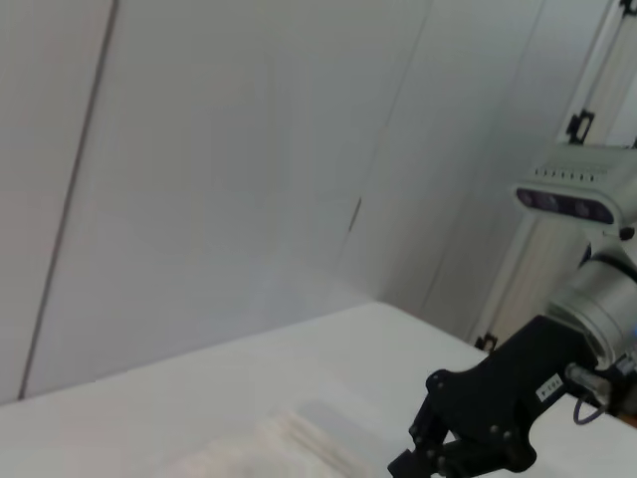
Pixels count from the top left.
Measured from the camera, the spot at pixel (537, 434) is 24.8in away.
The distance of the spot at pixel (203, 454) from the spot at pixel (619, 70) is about 84.4in.
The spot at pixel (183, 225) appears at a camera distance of 19.1in.
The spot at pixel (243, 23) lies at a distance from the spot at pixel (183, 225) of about 6.3in.
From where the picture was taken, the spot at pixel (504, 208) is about 48.6in away.
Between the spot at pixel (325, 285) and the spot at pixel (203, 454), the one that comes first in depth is the spot at pixel (203, 454).
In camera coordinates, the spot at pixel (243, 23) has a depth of 17.6in.
